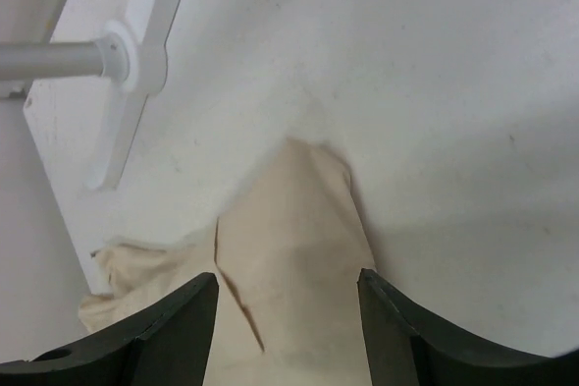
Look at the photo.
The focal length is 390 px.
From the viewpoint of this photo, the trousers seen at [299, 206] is 20.5 centimeters away.
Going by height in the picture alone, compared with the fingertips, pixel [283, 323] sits lower.
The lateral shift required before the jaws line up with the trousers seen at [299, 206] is 0.5 centimeters right.
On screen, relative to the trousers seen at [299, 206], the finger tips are lower.
